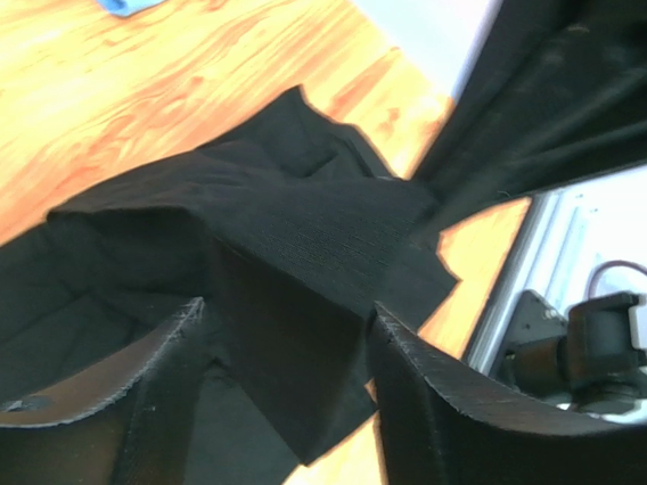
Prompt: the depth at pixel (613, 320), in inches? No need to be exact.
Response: 16 in

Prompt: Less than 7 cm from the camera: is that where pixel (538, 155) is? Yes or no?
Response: no

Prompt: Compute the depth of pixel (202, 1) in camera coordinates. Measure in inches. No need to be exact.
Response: 20 in

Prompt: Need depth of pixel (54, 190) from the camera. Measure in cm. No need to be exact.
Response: 36 cm

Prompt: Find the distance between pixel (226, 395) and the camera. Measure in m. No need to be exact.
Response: 0.36 m

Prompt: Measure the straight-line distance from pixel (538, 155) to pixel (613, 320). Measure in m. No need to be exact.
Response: 0.33 m

